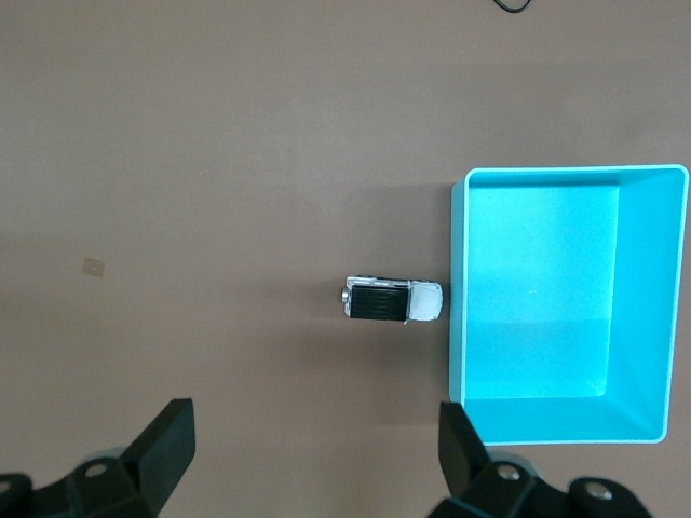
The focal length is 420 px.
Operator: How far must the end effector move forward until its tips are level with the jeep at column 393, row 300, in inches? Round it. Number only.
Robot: 14
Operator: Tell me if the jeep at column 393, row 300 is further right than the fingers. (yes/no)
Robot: Yes.
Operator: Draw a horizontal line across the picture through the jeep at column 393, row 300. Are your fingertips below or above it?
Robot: Below.
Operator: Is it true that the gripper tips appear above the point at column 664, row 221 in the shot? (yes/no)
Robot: No.
